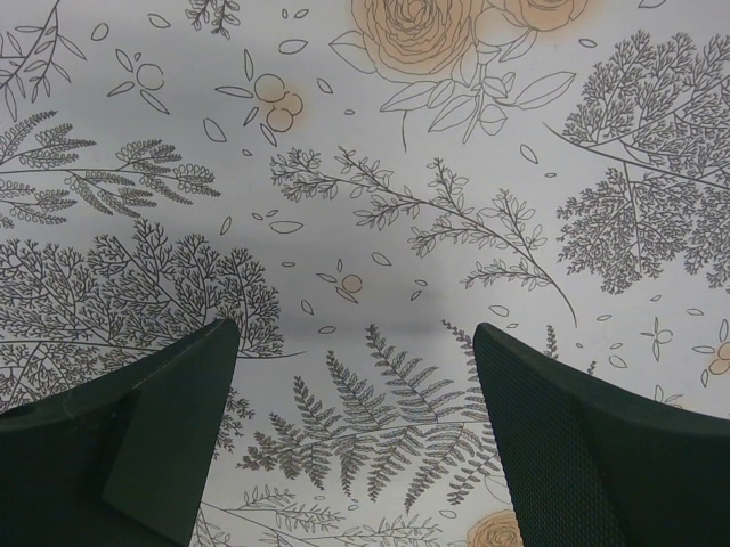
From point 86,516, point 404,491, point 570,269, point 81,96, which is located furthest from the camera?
point 404,491

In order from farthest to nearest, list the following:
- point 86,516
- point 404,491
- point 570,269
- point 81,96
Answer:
point 404,491 > point 570,269 > point 81,96 > point 86,516

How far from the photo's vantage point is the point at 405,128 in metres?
0.15

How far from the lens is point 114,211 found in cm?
15.2

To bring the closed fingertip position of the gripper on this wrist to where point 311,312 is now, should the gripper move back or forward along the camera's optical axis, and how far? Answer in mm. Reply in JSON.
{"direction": "forward", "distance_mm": 21}

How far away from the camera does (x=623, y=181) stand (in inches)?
6.20

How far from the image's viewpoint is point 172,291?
16.4cm

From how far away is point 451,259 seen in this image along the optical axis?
0.17m

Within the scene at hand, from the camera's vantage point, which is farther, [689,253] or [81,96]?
[689,253]

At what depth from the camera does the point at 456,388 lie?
0.19 metres

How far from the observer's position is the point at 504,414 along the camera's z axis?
0.386 ft

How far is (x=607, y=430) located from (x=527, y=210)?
0.343 ft

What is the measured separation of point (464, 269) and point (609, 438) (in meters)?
0.10

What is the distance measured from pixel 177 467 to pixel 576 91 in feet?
0.53

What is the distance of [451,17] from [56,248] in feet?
0.50

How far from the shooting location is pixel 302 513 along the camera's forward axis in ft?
0.68

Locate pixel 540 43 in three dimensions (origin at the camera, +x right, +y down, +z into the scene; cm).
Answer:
(5.8, -7.4, 13.9)

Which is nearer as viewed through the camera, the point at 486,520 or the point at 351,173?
the point at 351,173

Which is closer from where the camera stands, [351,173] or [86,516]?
[86,516]

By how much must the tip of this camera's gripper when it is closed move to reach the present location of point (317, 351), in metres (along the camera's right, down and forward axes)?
(-0.014, 0.011, 0.027)

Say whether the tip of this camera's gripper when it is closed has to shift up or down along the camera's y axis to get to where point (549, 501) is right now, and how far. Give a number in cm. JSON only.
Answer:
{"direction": "down", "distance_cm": 2.8}

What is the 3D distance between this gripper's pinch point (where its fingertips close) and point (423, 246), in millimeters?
41

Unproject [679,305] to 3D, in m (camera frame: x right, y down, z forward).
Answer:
(0.130, 0.011, 0.177)

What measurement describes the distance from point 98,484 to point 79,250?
11.0 centimetres

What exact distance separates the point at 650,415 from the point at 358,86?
0.388ft

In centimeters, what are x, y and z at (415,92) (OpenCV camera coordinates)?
(1.9, -5.9, 14.3)

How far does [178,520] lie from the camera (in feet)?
0.34
